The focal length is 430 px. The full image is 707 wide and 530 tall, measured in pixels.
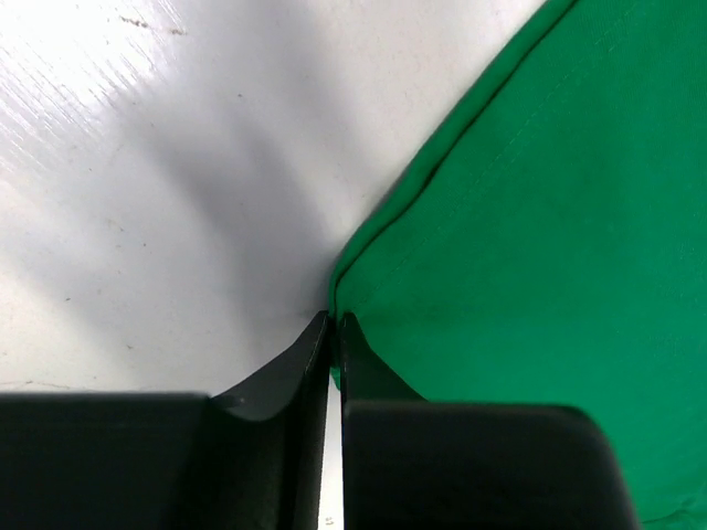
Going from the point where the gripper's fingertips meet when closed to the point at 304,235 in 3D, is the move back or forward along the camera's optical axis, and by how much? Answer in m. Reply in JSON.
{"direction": "back", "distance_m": 0.019}

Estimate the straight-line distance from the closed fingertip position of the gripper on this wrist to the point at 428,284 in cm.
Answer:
3.5

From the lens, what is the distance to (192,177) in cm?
11.1

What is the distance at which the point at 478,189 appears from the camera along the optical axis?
0.445ft

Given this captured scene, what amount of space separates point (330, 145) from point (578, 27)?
0.243ft

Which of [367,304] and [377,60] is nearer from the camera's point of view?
[377,60]

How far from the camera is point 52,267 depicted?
0.114 m

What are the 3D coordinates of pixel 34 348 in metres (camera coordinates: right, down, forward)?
(-0.094, 0.024, 0.127)

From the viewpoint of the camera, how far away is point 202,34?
0.094 meters

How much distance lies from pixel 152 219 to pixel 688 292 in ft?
0.747

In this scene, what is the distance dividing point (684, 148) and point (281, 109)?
5.45 inches

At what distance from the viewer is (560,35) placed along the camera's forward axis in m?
0.116

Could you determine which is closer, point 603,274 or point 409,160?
point 409,160

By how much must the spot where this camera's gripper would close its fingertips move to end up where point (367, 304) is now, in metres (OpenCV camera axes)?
(0.011, -0.005, 0.000)

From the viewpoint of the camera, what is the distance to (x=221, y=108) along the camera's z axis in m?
0.104

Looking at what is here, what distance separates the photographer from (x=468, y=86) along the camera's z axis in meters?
0.118

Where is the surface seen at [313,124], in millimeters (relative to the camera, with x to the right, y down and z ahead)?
(-10, -37, 112)

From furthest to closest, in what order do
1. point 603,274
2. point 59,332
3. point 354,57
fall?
point 603,274 → point 59,332 → point 354,57

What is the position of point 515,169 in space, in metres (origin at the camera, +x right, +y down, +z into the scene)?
(0.051, -0.031, 0.135)

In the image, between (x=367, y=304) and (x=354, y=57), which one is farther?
(x=367, y=304)

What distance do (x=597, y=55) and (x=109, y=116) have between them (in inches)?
5.10

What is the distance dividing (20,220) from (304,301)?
0.080 m

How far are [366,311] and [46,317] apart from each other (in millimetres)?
96

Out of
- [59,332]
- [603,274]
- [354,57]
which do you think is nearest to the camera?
[354,57]

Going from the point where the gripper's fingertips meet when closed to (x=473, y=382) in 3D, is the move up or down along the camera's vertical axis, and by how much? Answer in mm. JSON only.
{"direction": "down", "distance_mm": 33}

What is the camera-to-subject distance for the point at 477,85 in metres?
0.118

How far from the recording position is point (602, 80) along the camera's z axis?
0.411 ft
